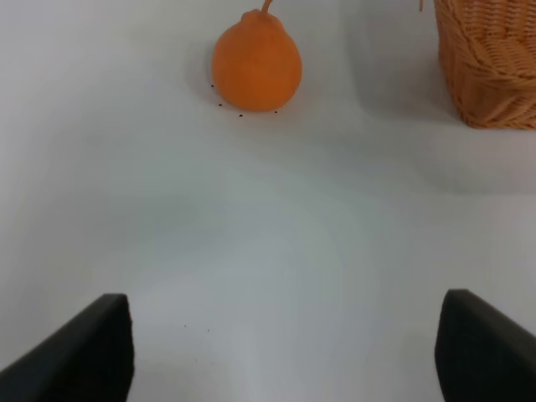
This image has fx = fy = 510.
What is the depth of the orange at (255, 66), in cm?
45.0
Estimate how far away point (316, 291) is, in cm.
39.3
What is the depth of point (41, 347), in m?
0.095
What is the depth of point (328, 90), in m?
0.506
